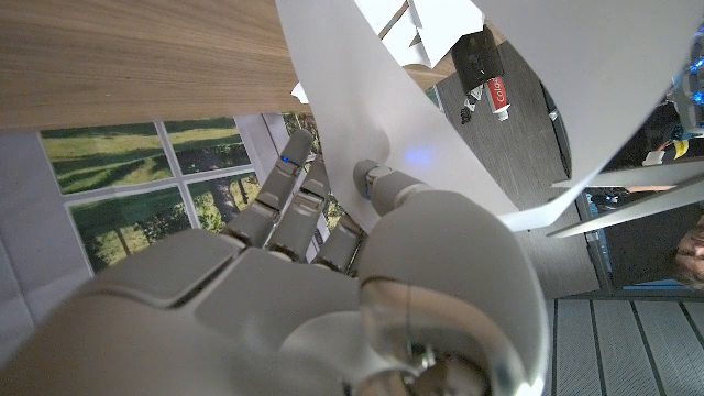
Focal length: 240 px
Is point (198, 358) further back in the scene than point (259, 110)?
No.
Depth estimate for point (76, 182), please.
293 mm.
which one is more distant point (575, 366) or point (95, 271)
Looks like point (575, 366).
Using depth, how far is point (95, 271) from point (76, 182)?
Just about 101 mm.
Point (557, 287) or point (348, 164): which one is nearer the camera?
Point (348, 164) is nearer the lens.
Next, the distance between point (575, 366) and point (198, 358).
About 2063 mm.
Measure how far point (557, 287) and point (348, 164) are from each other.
Looks like 2311 mm.
